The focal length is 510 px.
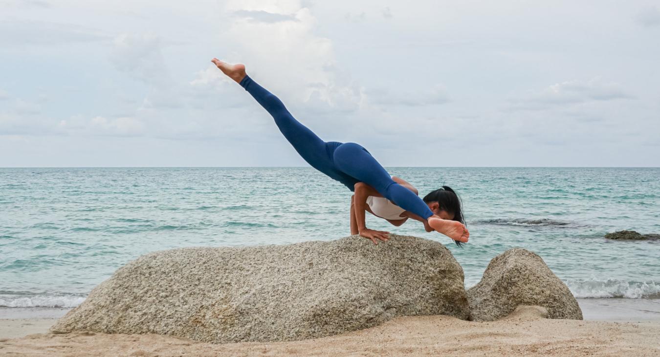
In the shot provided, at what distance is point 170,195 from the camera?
25.6 meters

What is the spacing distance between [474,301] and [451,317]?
863mm

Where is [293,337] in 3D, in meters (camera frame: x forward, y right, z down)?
(3.98, -0.29, 1.25)

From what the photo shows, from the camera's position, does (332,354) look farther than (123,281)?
No

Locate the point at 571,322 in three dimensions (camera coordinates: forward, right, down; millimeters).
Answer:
(4277, 2045, 1218)

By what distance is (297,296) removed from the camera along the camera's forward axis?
425 cm

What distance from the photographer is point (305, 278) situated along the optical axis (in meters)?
4.39

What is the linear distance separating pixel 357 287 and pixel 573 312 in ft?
7.85

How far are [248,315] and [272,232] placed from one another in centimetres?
990

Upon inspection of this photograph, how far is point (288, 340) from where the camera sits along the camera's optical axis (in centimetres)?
397

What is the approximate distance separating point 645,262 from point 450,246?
3900 millimetres

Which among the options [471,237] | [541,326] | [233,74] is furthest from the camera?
[471,237]

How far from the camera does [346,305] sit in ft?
13.4

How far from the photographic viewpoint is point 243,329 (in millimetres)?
4125

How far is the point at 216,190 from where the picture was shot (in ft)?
96.3

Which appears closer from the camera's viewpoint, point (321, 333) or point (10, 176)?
point (321, 333)

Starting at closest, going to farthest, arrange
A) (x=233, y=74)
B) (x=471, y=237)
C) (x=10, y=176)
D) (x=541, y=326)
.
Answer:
(x=541, y=326) < (x=233, y=74) < (x=471, y=237) < (x=10, y=176)

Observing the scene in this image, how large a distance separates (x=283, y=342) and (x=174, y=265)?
4.69ft

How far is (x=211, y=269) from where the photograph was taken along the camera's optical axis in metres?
4.64

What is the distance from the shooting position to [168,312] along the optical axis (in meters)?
4.36

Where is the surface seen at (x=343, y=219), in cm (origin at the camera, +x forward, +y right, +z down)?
(1645, 44, 134)

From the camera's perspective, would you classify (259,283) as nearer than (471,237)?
Yes

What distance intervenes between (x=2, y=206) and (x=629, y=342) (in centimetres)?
2248
